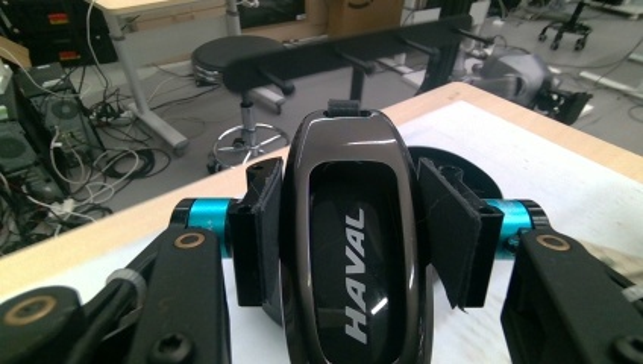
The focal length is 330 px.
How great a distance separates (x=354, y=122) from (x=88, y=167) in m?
1.622

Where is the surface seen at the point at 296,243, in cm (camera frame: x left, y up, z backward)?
(0.7, -1.7, -9.1)

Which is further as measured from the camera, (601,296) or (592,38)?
(592,38)

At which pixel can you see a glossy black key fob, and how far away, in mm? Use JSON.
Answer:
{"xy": [352, 257], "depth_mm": 92}

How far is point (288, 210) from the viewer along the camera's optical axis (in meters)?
0.096

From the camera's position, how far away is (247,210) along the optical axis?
80mm

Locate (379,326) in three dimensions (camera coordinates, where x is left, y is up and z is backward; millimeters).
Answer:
(-15, -38, -86)

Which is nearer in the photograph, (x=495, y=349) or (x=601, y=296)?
(x=601, y=296)

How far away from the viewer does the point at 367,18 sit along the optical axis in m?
2.504

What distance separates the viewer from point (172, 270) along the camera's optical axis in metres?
0.061

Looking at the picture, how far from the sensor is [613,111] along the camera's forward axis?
1.989 m

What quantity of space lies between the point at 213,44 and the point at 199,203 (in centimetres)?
117.8

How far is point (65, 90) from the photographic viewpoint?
1251 mm

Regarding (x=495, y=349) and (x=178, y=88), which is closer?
(x=495, y=349)

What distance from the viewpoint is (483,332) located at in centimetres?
27.6

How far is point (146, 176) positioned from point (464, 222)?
59.65 inches

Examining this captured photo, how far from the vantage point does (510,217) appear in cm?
8.2

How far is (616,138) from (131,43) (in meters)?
2.495
